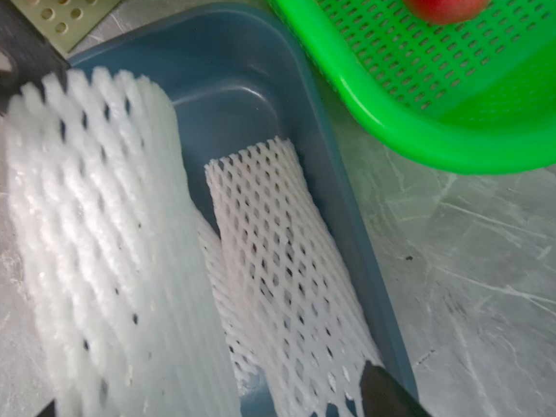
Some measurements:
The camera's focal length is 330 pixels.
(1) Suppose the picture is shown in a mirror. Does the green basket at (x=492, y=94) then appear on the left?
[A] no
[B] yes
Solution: B
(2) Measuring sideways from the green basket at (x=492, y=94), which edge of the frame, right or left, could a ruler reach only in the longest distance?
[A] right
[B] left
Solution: B
